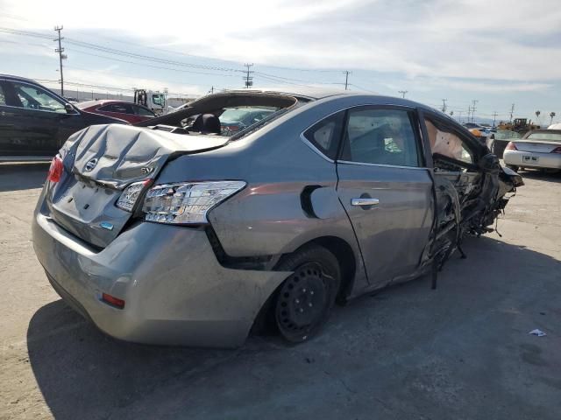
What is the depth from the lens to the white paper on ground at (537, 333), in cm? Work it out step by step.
Opposite edges: (529, 331), (545, 335)
True span across the view ≈ 12.7 cm
Apparent span = sqrt((545 - 529)^2 + (335 - 331)^2) = 16 px
Focal length ≈ 460 px
Depth = focal length * true span / apparent span = 460 * 12.7 / 16 = 365.1 cm
